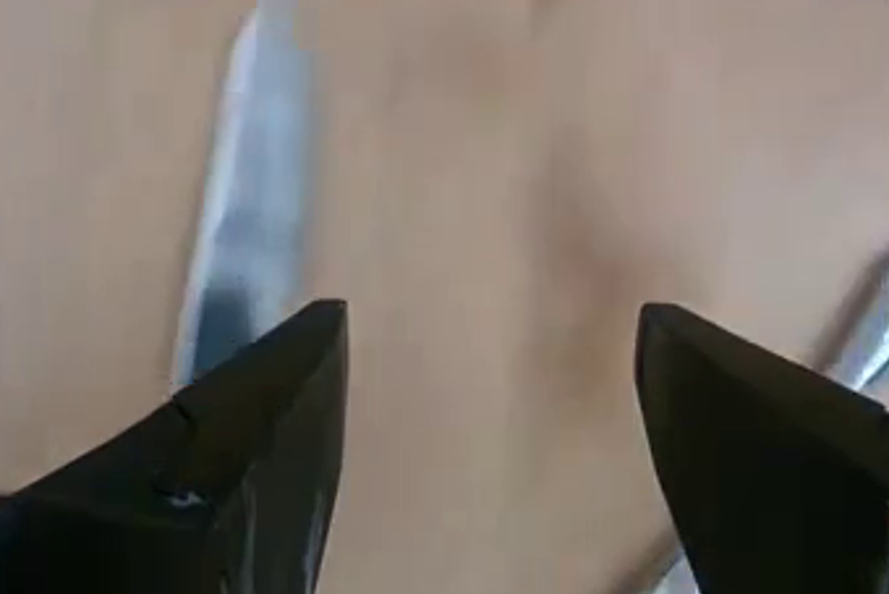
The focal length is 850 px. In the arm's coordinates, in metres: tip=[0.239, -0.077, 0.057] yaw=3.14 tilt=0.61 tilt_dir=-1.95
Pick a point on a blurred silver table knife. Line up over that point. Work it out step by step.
Blurred silver table knife: pixel (244, 213)
Spot straight below the gripper: (361, 355)
Error right in the image: about -0.024 m
Error up in the image: about 0.027 m
Image right, in the arm's axes = (cos(yaw), sin(yaw)) = (cos(3.14), sin(3.14)) = (-1.000, 0.002)
Image up, in the arm's axes = (-sin(yaw), cos(yaw)) = (-0.002, -1.000)
Move = error right * image right + error up * image up = -0.024 * (-1.000, 0.002) + 0.027 * (-0.002, -1.000) = (0.024, -0.027) m
Goal = tip + move = (0.239, -0.077) + (0.024, -0.027) = (0.263, -0.104) m
Distance to move = sqrt(0.024^2 + (-0.027)^2) = 0.036 m
Lined up already (within 0.02 m)? 0.036 >= 0.02, so no
